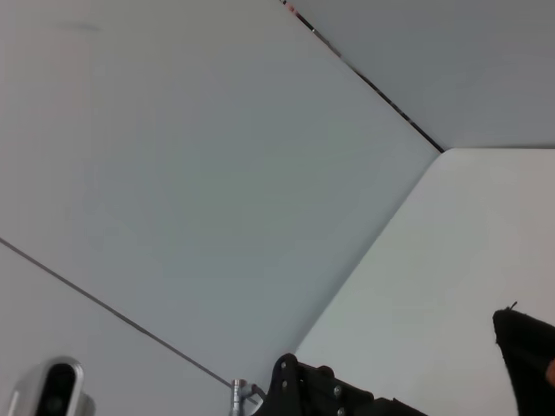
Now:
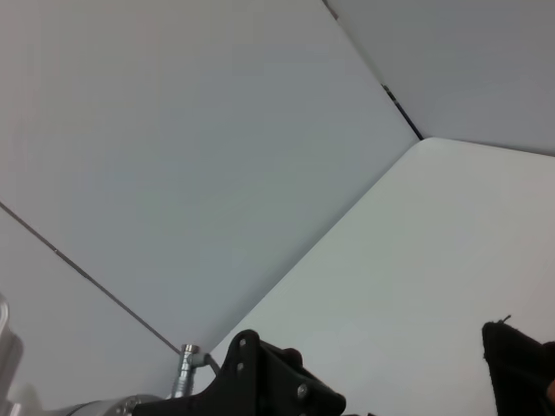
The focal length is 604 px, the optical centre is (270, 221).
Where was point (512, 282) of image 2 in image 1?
[545, 276]
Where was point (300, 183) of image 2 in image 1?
[330, 213]
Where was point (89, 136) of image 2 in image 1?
[128, 203]
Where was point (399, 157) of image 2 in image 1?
[423, 173]
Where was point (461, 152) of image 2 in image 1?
[480, 158]
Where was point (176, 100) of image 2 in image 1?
[202, 156]
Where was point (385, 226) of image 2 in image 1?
[418, 241]
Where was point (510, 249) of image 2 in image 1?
[538, 244]
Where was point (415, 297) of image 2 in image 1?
[456, 305]
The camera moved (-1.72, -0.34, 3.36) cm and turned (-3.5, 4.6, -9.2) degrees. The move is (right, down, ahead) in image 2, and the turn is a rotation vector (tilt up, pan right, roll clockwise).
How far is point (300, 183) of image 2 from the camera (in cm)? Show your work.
Match in image 1: (330, 213)
Lens distortion: small
With the camera's turn undone = (330, 213) rotated by (3.5, -4.6, 9.2) degrees = (285, 182)
Parallax in x = 285 - 300 = -15 px
Pixels from centre = 285 - 270 = 15 px
Depth = (focal length * move right - pixels from centre * move ahead) / parallax = (604 * (-1.72) - 15 * 3.36) / (-15) = (-1038.88 - 50.4) / (-15) = -1089.28 / (-15) = 72.6 cm
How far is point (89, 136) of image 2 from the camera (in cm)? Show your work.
Match in image 1: (128, 203)
Lens distortion: small
With the camera's turn undone = (128, 203) rotated by (3.5, -4.6, 9.2) degrees = (83, 138)
Parallax in x = 83 - 89 = -6 px, too small to triangulate
Depth ~ 61.5 cm
